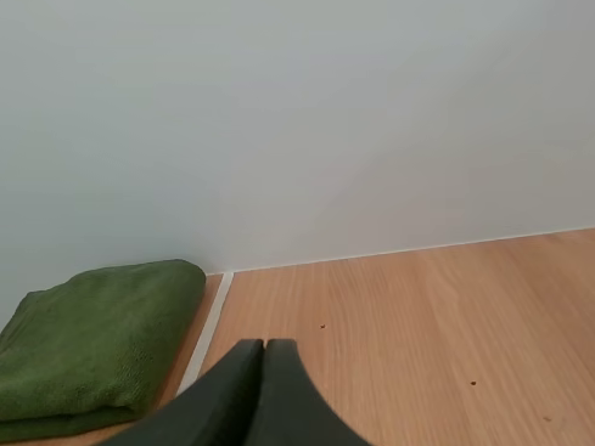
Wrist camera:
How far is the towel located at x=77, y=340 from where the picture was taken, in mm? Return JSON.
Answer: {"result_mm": 378}
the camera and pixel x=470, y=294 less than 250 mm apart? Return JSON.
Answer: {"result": false}
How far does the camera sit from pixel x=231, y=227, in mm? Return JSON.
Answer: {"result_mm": 493}
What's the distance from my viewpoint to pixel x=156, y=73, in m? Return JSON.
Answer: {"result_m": 0.427}
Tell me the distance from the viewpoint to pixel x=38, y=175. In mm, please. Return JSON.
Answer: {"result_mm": 480}
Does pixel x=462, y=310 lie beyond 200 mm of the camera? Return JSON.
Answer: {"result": true}
